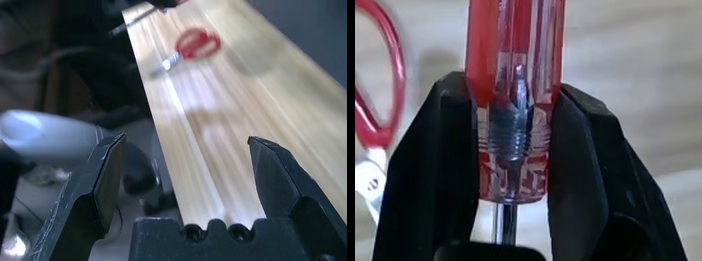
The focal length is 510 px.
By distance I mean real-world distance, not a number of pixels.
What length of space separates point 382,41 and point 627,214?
203 mm

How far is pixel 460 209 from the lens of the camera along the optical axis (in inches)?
3.39

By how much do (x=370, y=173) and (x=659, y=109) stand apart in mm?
152

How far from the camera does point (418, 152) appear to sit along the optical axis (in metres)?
0.098

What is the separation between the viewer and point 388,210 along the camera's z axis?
0.086 m

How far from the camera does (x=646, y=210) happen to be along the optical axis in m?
0.091

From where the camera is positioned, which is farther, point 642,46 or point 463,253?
point 642,46

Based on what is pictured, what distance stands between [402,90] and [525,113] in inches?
5.90

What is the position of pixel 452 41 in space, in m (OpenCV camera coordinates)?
(-0.041, -0.047, 0.262)

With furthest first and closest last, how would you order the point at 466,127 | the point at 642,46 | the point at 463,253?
the point at 642,46 → the point at 466,127 → the point at 463,253

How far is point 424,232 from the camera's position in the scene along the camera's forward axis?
8.1 centimetres

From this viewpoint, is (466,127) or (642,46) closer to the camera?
(466,127)

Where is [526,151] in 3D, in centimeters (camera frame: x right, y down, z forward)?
(-0.1, 0.5, 12.2)

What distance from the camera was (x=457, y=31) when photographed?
0.863 feet

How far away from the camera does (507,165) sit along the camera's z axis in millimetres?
121

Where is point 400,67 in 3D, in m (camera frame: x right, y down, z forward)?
(-0.067, -0.033, 0.255)

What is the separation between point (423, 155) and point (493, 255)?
1.34 inches

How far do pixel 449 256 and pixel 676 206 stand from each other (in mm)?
216

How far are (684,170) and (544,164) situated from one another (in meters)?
0.164

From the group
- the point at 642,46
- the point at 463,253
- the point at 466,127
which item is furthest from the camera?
the point at 642,46

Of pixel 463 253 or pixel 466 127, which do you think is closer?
pixel 463 253

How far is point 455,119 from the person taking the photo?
10.4 centimetres

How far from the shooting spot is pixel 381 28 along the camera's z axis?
256mm
